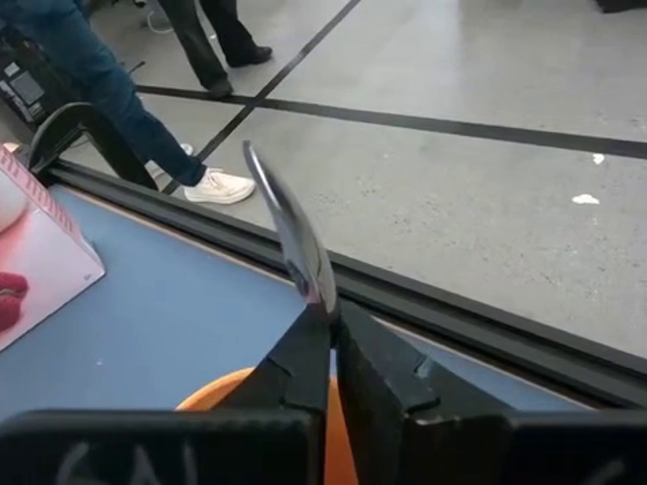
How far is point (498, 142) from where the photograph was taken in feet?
4.725

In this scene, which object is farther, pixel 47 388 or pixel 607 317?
pixel 607 317

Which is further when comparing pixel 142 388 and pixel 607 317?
pixel 607 317

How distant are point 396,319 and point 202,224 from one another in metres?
0.149

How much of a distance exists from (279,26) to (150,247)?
8.157 feet

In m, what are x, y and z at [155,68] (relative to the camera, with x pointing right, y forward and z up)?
(-1.023, 2.572, 1.062)

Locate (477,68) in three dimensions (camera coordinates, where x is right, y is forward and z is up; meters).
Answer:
(0.585, 1.720, 0.667)

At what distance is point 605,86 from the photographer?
1.483m

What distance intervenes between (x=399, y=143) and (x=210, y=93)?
1110mm

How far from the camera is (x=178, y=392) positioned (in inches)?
9.28

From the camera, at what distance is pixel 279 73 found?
2117 millimetres

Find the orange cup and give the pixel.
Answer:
(343, 451)

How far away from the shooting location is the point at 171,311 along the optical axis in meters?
0.274

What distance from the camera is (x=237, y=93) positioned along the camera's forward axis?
210.1cm

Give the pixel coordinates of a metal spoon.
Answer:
(287,225)

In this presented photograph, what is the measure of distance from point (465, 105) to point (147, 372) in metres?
1.583

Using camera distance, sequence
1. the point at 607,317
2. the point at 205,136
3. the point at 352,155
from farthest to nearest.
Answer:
the point at 205,136 > the point at 352,155 > the point at 607,317

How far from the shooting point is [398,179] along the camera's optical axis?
1.446 metres

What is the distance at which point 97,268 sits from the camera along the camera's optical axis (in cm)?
30.3
